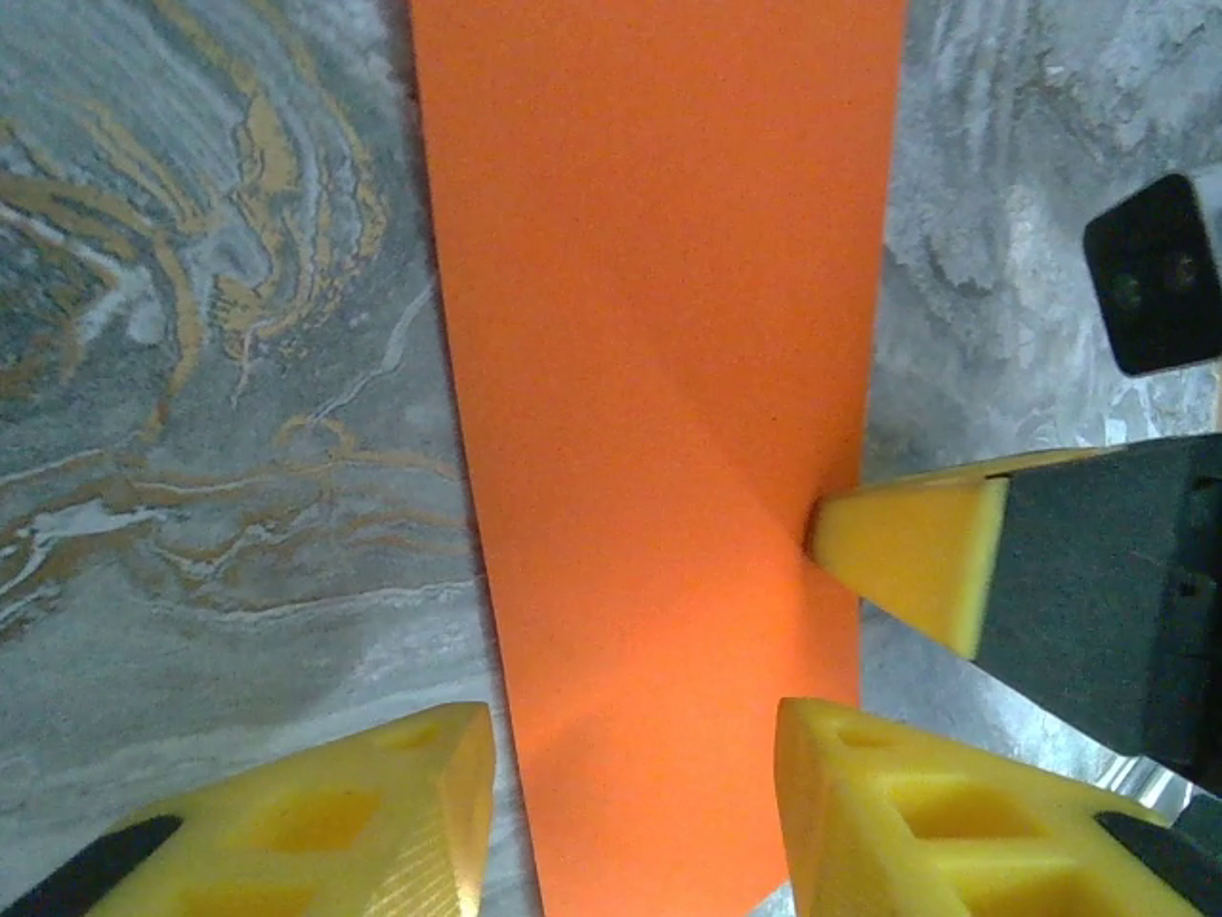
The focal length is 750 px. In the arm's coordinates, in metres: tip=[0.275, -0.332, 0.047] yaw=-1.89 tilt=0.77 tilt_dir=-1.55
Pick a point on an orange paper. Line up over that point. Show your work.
Orange paper: pixel (659, 172)
Going straight down, the gripper lands at: (490, 652)
Offset right in the image ≈ 0.033 m
Offset up in the image ≈ 0.073 m
Image right, in the arm's axes = (cos(yaw), sin(yaw)) = (cos(-1.89), sin(-1.89)) = (-0.314, -0.949)
Image up, in the arm's axes = (-sin(yaw), cos(yaw)) = (0.949, -0.314)
Move = offset right × image right + offset up × image up = 0.033 × (-0.314, -0.949) + 0.073 × (0.949, -0.314) = (0.059, -0.054) m
Target = tip + move = (0.275, -0.332) + (0.059, -0.054) = (0.334, -0.386) m
Distance to move = √(0.059² + (-0.054)²) = 0.080 m
Lined up before the move (within 0.02 m)? 0.080 ≥ 0.02, so no
